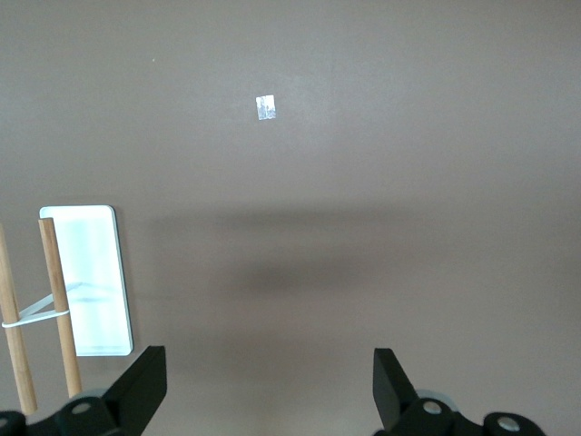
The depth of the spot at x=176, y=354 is 56 centimeters.
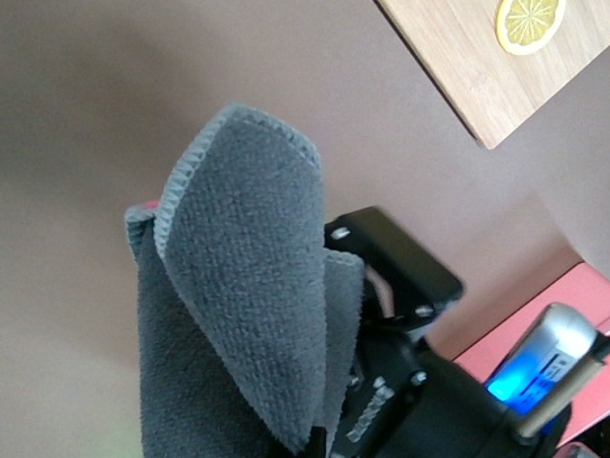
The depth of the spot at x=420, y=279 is 20 centimeters.
